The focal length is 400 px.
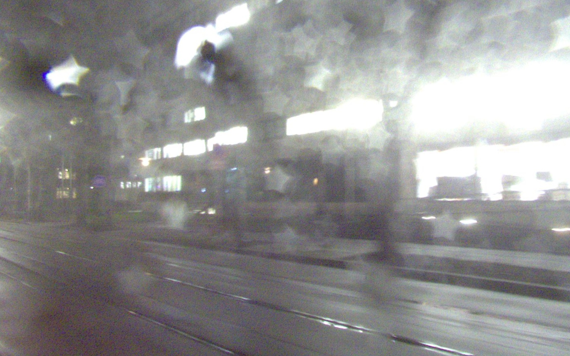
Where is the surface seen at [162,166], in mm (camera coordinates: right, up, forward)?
(-11112, 980, 37174)

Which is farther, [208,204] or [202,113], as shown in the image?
[202,113]

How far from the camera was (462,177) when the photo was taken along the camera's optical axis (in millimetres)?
21409

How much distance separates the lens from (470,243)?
1224cm

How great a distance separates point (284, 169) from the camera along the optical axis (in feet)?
89.9

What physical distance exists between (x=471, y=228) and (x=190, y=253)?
9.41m

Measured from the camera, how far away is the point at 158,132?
43380mm

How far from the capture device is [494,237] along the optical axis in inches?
476

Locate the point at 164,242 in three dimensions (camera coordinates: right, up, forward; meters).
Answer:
(-4.66, -2.43, 15.70)

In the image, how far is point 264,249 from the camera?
12349 millimetres

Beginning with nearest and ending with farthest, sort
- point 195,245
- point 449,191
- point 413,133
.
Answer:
point 195,245 → point 449,191 → point 413,133

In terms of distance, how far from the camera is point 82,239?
652 inches

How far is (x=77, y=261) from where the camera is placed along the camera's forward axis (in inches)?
396

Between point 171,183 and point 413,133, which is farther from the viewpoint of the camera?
point 171,183

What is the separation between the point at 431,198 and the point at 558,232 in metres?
5.55

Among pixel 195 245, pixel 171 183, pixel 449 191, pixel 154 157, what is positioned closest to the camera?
pixel 195 245

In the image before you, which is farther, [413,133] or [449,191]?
[413,133]

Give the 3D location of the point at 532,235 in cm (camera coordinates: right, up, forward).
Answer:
(763, -170, 1171)

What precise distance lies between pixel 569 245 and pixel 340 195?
555 inches

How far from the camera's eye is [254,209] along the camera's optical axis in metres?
29.4

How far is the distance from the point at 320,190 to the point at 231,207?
9.02 metres

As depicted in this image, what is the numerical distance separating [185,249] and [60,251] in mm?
3593

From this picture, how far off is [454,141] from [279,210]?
12.3 m
